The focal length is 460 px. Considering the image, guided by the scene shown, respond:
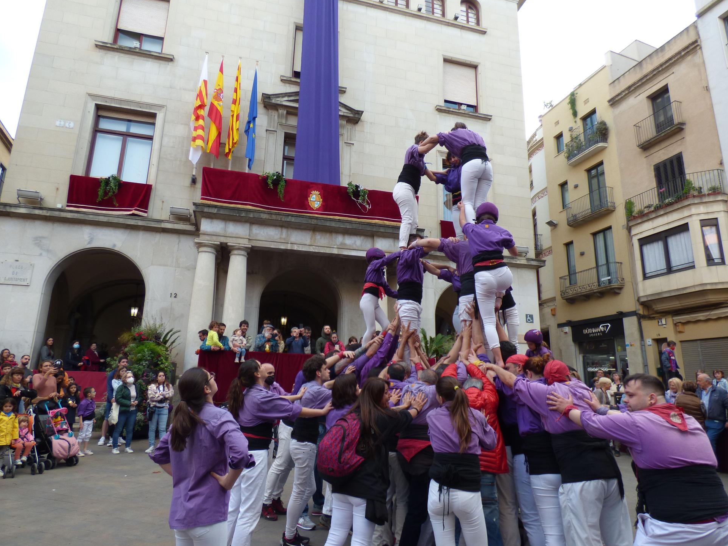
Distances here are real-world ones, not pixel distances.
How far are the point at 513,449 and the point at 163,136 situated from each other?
16.2 metres

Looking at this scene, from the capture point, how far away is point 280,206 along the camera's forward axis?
48.1 feet

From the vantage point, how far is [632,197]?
2251 centimetres

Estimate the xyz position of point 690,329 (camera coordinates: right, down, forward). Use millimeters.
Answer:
(13488, 2337, 19231)

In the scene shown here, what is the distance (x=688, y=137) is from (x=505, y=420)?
68.6ft

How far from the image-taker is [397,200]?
27.1 ft

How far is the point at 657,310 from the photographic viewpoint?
67.6 ft

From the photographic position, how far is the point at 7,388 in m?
8.33

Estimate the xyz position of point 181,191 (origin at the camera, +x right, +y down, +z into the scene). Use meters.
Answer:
(-6.50, -2.91, 16.44)

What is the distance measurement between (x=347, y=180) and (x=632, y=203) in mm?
14118

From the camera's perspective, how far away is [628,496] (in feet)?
25.4

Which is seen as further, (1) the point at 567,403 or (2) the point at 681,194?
(2) the point at 681,194

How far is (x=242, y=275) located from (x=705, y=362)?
1825 centimetres

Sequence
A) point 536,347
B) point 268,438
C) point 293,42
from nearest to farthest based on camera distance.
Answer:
point 268,438 → point 536,347 → point 293,42

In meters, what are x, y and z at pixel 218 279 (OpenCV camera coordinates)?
(-4.84, 0.23, 15.38)

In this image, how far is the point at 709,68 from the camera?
19.5m

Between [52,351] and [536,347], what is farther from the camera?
[52,351]

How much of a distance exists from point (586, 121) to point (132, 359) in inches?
1018

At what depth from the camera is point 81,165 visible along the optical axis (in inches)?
626

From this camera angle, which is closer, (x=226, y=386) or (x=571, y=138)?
(x=226, y=386)

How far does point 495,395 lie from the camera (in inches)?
189

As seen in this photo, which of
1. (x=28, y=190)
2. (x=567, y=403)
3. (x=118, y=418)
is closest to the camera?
(x=567, y=403)

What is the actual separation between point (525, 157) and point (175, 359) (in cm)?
1640
